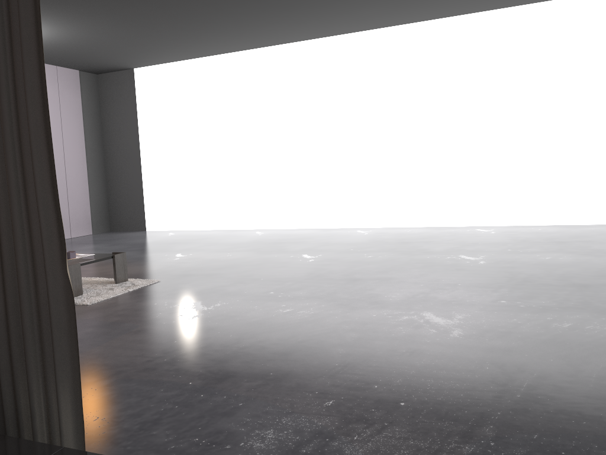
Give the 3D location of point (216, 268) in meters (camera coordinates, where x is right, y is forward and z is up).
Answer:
(-0.88, 5.36, -0.68)

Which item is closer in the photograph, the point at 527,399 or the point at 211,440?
the point at 211,440

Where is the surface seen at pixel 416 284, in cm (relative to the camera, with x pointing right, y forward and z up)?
(89, 411, -65)

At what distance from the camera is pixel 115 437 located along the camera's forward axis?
192cm

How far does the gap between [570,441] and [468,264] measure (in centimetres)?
313

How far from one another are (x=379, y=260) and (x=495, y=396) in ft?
10.4

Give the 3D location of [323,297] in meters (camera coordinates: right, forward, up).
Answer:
(0.15, 3.85, -0.71)

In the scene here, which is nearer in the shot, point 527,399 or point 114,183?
point 527,399

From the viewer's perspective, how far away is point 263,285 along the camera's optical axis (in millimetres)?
4401

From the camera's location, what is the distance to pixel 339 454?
1717mm

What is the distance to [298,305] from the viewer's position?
3.65 meters

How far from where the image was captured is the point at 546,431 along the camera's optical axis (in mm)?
1788

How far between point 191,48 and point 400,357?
703 centimetres

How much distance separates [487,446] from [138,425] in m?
1.27

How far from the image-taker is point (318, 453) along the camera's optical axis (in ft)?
5.68

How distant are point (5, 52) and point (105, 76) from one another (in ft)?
30.0

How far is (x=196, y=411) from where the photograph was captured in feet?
6.88

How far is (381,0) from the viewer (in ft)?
21.4

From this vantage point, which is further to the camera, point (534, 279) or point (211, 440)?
point (534, 279)

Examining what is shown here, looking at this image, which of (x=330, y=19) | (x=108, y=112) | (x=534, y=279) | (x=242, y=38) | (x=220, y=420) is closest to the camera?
(x=220, y=420)

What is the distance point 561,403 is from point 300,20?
623 cm

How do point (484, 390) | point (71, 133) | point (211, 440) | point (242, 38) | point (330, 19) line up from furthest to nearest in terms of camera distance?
point (71, 133)
point (242, 38)
point (330, 19)
point (484, 390)
point (211, 440)

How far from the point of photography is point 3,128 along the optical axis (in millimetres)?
1455
